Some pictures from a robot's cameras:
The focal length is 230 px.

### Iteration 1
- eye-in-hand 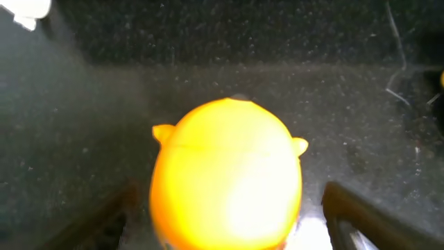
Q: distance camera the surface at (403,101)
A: 208 mm

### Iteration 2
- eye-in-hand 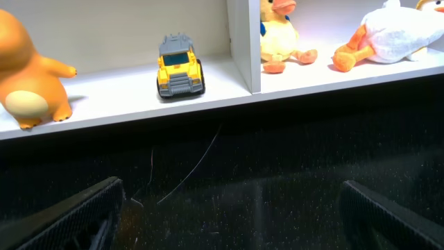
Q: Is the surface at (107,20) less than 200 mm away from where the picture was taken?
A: no
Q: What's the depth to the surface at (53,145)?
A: 419 mm
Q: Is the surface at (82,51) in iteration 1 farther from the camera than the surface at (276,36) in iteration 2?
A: no
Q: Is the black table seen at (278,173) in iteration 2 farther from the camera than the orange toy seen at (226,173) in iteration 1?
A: yes
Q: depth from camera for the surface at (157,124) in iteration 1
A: 213 mm
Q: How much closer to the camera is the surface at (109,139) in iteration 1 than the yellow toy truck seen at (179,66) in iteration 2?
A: 78 mm
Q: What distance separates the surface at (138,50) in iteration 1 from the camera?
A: 233 mm
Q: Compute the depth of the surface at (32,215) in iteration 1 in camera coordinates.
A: 198 mm
